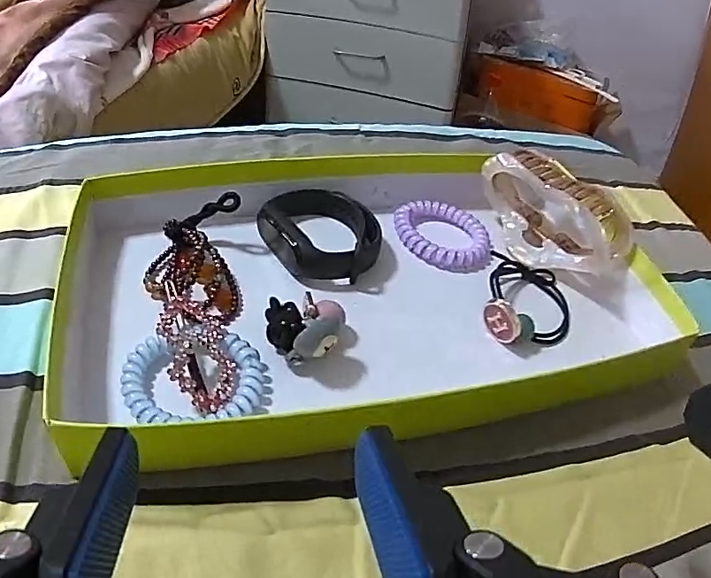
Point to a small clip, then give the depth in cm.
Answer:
(308, 330), 19.7 cm

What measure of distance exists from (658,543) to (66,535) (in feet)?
0.68

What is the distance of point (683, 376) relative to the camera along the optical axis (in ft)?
0.80

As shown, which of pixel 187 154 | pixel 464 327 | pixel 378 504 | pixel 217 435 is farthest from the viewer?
pixel 187 154

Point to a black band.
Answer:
(319, 235)

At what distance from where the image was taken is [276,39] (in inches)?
38.48

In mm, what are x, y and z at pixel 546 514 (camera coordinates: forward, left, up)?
(182, -75, -81)

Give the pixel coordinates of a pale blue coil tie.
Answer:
(249, 380)

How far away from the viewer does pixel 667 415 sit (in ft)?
0.74

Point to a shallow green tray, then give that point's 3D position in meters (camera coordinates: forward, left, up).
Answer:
[253, 439], at (0.167, 0.032, -0.048)

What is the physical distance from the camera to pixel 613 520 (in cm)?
18.3

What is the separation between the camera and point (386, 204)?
305 millimetres

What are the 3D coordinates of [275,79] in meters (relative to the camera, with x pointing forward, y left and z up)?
(1.036, 0.149, 0.424)

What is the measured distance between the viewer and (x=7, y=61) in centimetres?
57.8

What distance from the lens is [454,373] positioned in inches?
8.84

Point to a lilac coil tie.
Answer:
(440, 233)

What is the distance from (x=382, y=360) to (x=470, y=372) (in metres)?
0.04

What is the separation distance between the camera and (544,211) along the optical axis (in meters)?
0.27

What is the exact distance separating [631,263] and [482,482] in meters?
0.15

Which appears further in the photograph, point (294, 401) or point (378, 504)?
point (294, 401)

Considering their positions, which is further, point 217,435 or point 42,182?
point 42,182

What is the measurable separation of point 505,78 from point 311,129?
0.92m

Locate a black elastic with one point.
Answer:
[527,306]
